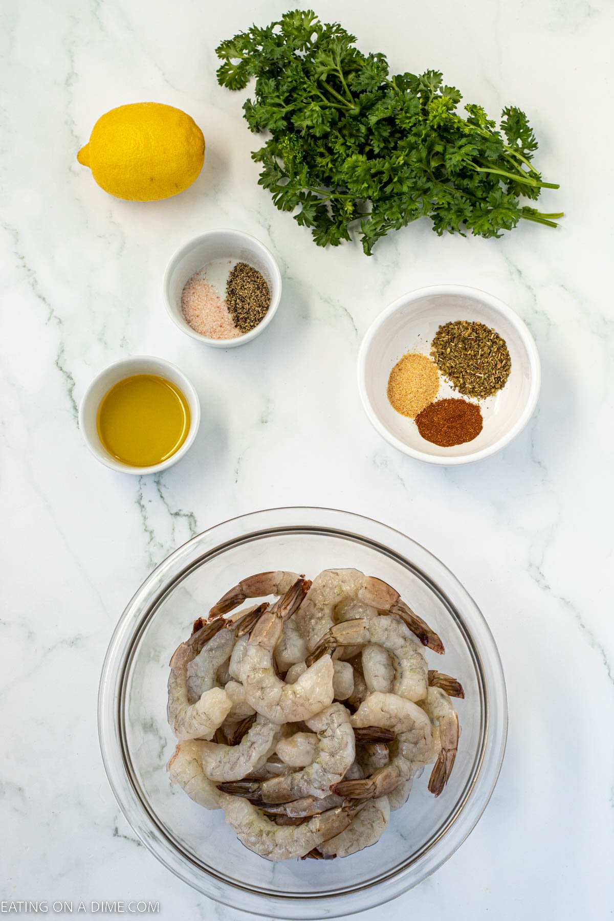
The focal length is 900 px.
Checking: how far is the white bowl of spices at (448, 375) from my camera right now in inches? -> 23.7
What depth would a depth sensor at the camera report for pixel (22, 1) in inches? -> 23.9
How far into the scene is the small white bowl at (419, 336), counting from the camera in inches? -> 23.9
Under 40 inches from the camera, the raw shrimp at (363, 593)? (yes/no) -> Yes.
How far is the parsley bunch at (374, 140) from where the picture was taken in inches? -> 22.0
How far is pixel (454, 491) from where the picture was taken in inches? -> 23.5
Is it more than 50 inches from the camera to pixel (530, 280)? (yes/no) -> No.
